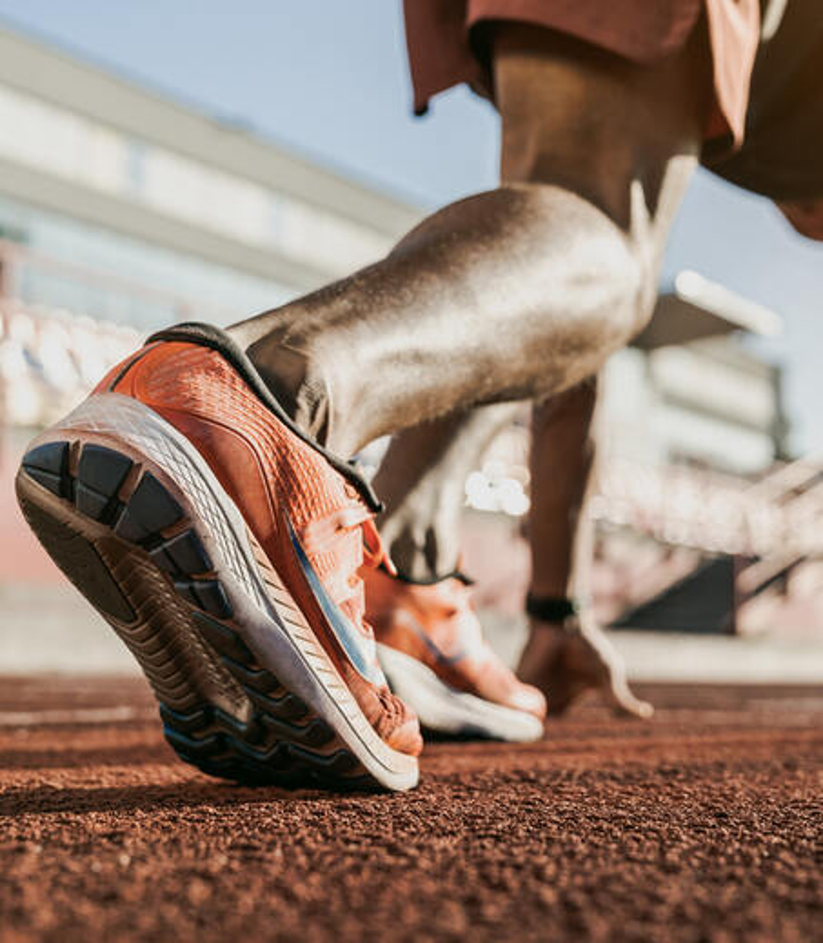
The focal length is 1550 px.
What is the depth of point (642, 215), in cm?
101.9
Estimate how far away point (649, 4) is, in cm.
97.1
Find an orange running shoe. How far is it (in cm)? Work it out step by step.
Pixel: (224, 565)
Edges: (111, 373), (355, 784)
Apparent span = sqrt((355 - 111)^2 + (784 - 373)^2) = 478 px
Physical span: about 25.2 cm
Depth = focal length * physical span / apparent span = 1550 * 25.2 / 478 = 81.7 cm
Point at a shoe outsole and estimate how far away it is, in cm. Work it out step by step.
Pixel: (184, 620)
Edges: (42, 446), (326, 787)
Apparent span = sqrt((326 - 42)^2 + (787 - 446)^2) = 444 px
Physical span: about 23.4 cm
Depth = focal length * physical span / apparent span = 1550 * 23.4 / 444 = 81.7 cm
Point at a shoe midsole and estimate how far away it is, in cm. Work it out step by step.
Pixel: (240, 575)
Edges: (106, 393), (404, 785)
Apparent span = sqrt((404 - 106)^2 + (785 - 393)^2) = 492 px
Physical span: about 25.4 cm
Depth = focal length * physical span / apparent span = 1550 * 25.4 / 492 = 80.0 cm
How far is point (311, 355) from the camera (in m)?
0.836
